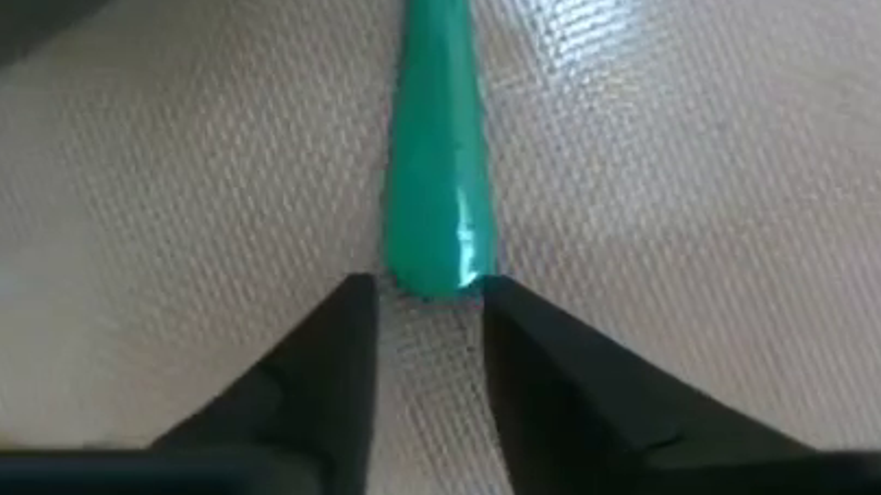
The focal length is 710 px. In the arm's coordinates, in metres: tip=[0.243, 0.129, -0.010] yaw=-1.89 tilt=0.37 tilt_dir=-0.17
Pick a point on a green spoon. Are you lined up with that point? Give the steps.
Green spoon: pixel (437, 245)
Where the gripper would land: (432, 301)
Error right in the picture ~ 0.000 m
Error up in the picture ~ 0.009 m
Picture right, in the arm's axes = (cos(yaw), sin(yaw)) = (cos(-1.89), sin(-1.89)) = (-0.314, -0.949)
Picture up, in the arm's axes = (-sin(yaw), cos(yaw)) = (0.949, -0.314)
Move = error right * picture right + error up * picture up = 0.000 * (-0.314, -0.949) + 0.009 * (0.949, -0.314) = (0.009, -0.003) m
New position = tip + move = (0.243, 0.129) + (0.009, -0.003) = (0.252, 0.126) m
Length of the move = sqrt(0.009**2 + (-0.003)**2) = 0.009 m
Lined up (within 0.02 m)? 0.009 < 0.02, so yes
